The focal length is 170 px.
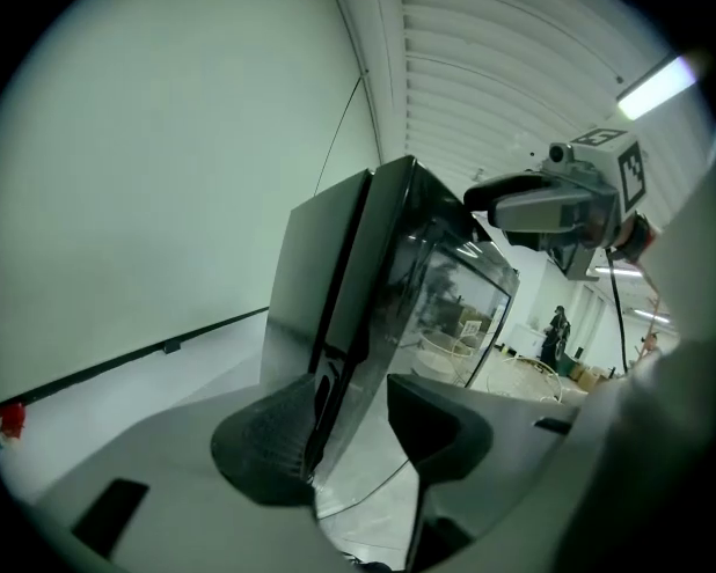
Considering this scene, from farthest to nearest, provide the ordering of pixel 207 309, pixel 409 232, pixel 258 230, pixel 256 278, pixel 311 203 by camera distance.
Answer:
1. pixel 256 278
2. pixel 258 230
3. pixel 207 309
4. pixel 311 203
5. pixel 409 232

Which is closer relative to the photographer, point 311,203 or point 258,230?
point 311,203

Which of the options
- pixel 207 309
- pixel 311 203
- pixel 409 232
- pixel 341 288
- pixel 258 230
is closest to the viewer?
pixel 409 232

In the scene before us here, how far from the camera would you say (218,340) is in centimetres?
72.5

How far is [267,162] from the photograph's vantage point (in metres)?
0.666

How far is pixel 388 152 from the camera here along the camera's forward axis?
7.344 feet

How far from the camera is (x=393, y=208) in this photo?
0.101 metres

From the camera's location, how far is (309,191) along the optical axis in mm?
1091

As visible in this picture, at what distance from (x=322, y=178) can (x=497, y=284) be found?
4.363 feet

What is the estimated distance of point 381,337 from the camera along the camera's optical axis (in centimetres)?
11.2

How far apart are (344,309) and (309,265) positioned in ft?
0.236

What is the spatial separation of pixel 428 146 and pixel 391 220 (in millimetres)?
3103

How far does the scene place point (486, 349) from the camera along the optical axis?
0.304m

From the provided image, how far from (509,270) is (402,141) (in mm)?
2871

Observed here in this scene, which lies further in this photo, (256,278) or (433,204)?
(256,278)

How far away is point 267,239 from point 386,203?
952mm

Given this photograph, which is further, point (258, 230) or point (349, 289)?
point (258, 230)

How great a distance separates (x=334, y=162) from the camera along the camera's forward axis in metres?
1.237

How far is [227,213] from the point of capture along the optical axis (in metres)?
0.589

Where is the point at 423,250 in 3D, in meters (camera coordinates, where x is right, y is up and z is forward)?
(0.043, 0.024, 0.111)

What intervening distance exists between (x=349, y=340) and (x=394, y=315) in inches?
1.33

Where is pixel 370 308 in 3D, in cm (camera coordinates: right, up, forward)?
(0.7, -1.3, 10.5)

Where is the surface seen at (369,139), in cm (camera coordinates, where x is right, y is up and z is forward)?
(14.0, 174.0, 171.5)
